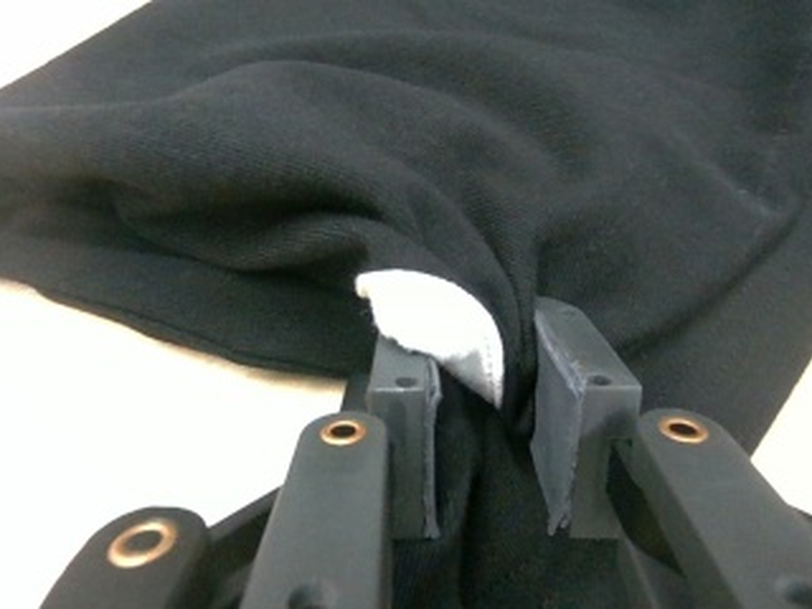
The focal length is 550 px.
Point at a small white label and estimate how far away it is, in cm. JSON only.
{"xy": [435, 331], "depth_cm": 9.4}
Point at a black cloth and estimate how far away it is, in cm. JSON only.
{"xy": [430, 163], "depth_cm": 14.1}
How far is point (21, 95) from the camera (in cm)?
17.1
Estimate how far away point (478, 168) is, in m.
0.150
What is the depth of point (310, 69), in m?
0.152
